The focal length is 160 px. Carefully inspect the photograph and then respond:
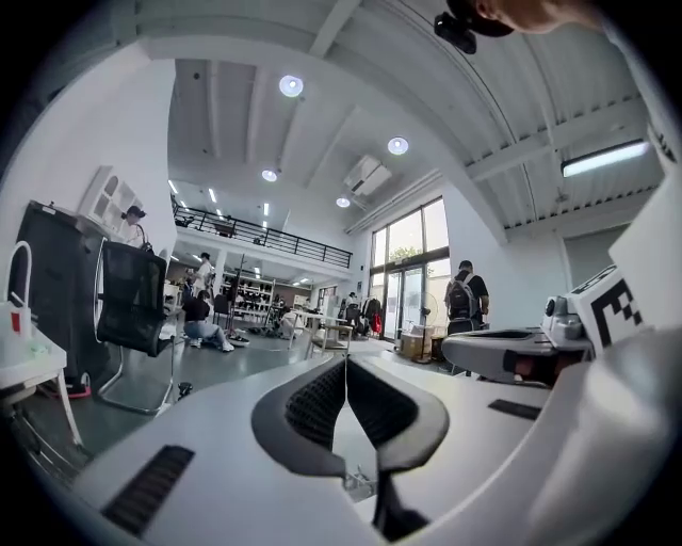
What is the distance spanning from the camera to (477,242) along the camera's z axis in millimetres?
2712

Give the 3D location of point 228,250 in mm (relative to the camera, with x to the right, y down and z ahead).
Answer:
(-3662, -830, 4482)

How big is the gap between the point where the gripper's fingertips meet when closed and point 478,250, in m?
3.792

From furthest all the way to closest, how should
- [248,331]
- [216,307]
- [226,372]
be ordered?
[248,331]
[216,307]
[226,372]

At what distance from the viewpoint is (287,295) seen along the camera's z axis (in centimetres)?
574.3

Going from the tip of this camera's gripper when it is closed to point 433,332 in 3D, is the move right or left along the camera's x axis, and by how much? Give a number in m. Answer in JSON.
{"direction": "right", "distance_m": 1.917}

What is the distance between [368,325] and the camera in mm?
4757

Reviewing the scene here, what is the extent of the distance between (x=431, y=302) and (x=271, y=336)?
3.843 metres

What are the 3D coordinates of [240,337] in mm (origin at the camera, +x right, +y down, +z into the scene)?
(-1754, 1047, 2376)

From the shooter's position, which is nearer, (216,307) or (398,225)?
(216,307)

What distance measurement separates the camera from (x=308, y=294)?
6.253m

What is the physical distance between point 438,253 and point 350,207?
4.056 m

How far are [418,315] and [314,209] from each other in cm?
507.0

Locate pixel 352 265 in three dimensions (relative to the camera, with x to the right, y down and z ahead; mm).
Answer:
(360, -458, 6659)

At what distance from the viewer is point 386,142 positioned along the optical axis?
3.370 m

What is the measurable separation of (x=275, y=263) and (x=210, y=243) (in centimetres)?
225.0

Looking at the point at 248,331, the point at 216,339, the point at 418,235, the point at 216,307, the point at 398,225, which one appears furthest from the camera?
the point at 398,225

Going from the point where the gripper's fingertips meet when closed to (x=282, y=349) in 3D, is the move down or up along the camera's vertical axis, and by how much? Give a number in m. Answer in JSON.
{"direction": "down", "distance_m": 1.242}

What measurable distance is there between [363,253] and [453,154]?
16.664 feet

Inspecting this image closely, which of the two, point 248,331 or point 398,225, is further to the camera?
point 398,225

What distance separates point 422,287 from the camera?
4044 millimetres

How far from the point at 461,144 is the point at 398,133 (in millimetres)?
2800

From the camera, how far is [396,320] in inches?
175.89

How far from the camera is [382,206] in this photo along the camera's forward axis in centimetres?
506.1

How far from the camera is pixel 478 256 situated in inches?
104.87

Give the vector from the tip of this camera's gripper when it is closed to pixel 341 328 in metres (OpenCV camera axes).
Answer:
(-0.031, 0.553, 1.681)

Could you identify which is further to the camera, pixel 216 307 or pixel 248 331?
pixel 248 331
